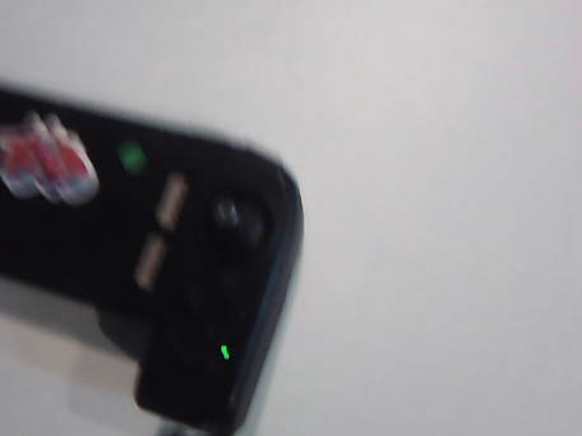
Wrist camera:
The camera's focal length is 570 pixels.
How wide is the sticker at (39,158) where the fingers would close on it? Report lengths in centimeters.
3.6 centimeters
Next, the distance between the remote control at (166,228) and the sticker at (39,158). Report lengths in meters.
0.062 meters
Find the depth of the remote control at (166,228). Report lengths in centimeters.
21.2 centimeters
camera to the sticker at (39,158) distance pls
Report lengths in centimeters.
22.9 centimeters
